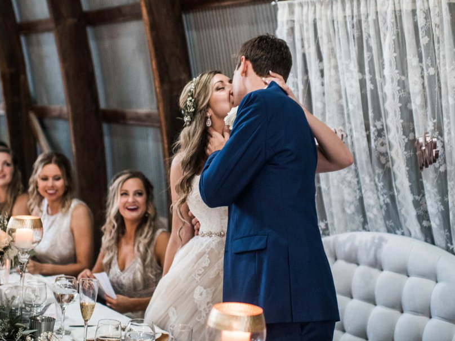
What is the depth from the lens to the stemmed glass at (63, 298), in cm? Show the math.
Edges: (62, 275), (62, 333)
True size across the line of sight ~ 20.2 cm
Size in the image = 333 - 275 = 58 px
Focal length ~ 720 px
Depth = focal length * true size / size in the image = 720 * 20.2 / 58 = 250.8 cm
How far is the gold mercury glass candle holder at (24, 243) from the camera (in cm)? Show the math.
Edges: (8, 223), (21, 310)
True size across the line of sight ~ 35.1 cm
Size in the image = sqrt((21 - 8)**2 + (310 - 223)**2) = 88 px
Depth = focal length * true size / size in the image = 720 * 35.1 / 88 = 287.2 cm
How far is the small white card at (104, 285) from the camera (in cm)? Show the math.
Edges: (102, 271), (114, 299)
True size across the line of sight ~ 14.6 cm
Size in the image = sqrt((114 - 102)**2 + (299 - 271)**2) = 30 px
Depth = focal length * true size / size in the image = 720 * 14.6 / 30 = 350.4 cm
